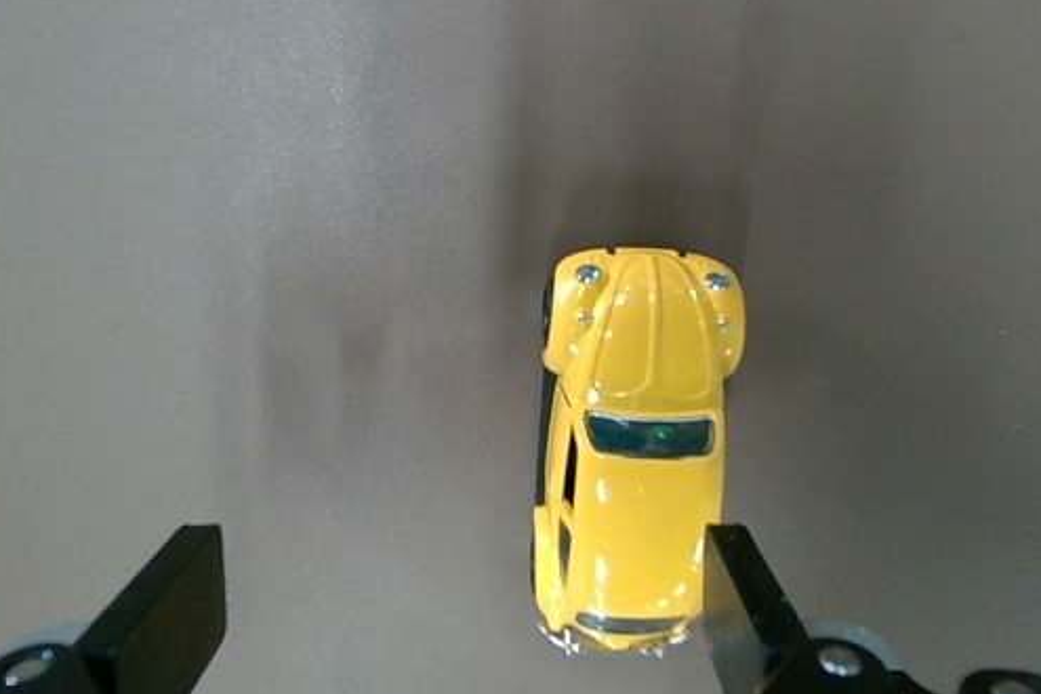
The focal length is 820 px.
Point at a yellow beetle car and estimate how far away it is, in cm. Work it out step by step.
Location: (644, 322)
Opposite edges: (629, 651), (646, 250)
Size in the image = √((646 - 629)² + (651 - 250)²) = 401 px
Physical size ≈ 9.7 cm
Distance = focal length × physical size / size in the image = 820 × 9.7 / 401 = 19.8 cm
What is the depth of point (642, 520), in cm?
18.5
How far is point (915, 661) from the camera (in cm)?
23.2
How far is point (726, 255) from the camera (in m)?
0.210
